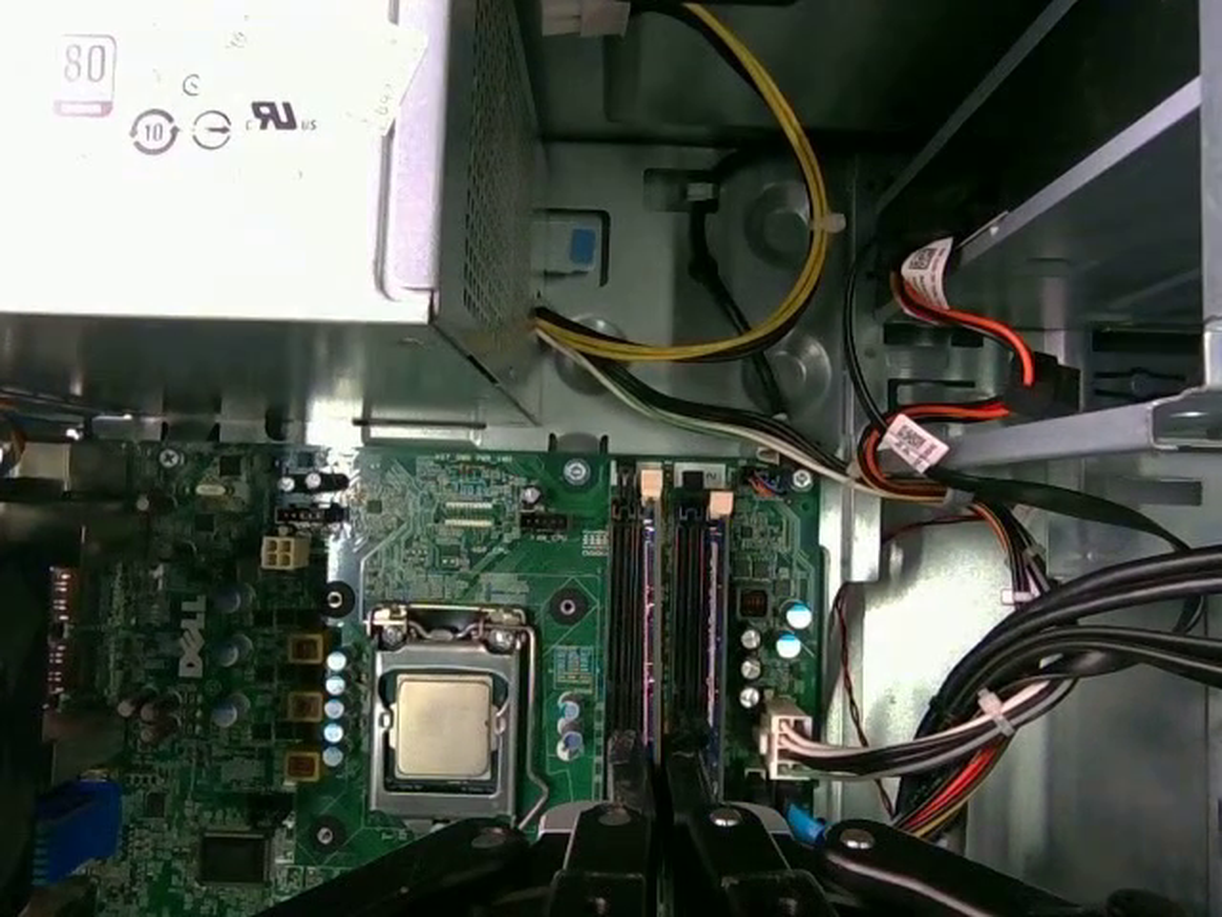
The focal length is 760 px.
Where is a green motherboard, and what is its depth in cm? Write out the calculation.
Location: (226, 635)
Edges: (73, 678), (818, 690)
Size in the image = sqrt((818 - 73)^2 + (690 - 678)^2) = 745 px
True size: about 23.9 cm
Distance = focal length * true size / size in the image = 760 * 23.9 / 745 = 24.4 cm
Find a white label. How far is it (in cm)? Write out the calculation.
Location: (905, 438)
Edges: (889, 429), (937, 460)
Size in the image = sqrt((937 - 889)^2 + (460 - 429)^2) = 57 px
True size: about 1.3 cm
Distance = focal length * true size / size in the image = 760 * 1.3 / 57 = 17.3 cm
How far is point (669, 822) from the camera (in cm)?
12.2
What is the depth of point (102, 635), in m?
0.242
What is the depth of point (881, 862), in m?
0.097
